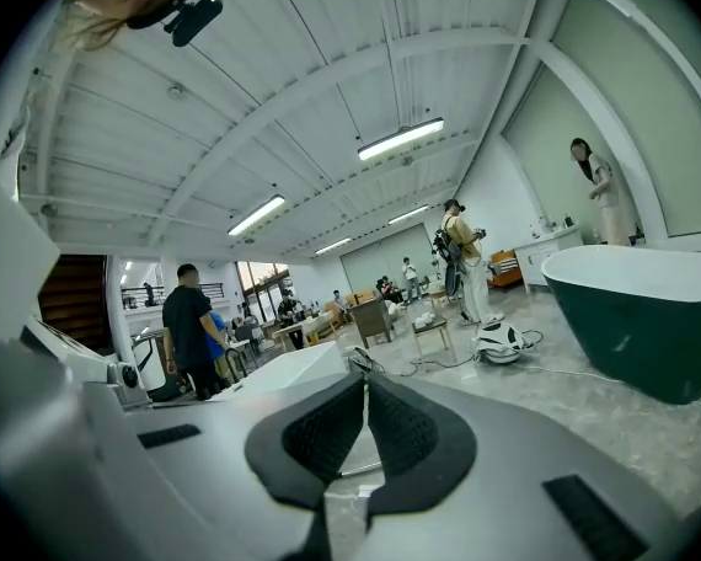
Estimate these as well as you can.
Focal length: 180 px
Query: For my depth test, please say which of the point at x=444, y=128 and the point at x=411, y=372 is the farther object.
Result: The point at x=444, y=128
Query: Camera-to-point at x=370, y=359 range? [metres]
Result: 1.89 m
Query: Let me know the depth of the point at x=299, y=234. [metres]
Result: 4.70 m
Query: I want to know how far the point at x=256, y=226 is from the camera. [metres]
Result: 3.62 m
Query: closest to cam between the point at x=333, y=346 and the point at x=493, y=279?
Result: The point at x=333, y=346
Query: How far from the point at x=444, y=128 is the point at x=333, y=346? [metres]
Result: 3.58 m
